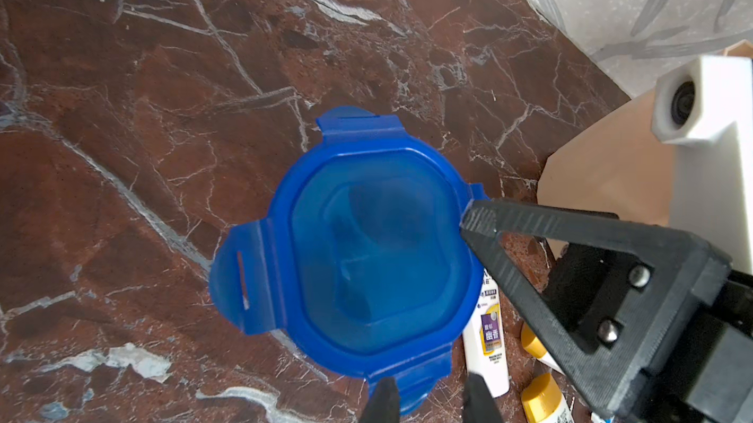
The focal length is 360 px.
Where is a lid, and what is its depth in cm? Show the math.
Pixel: (540, 398)
Edges: (523, 408), (559, 387)
Size in the image = sqrt((559 - 523)**2 + (408 - 387)**2) = 42 px
Real size ~ 3.7 cm
Depth = focal length * real size / size in the image = 360 * 3.7 / 42 = 31.7 cm
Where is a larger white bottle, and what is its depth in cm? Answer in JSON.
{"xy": [483, 329], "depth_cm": 29.0}
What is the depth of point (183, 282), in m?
0.220
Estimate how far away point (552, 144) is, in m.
0.425
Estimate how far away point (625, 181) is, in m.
0.282
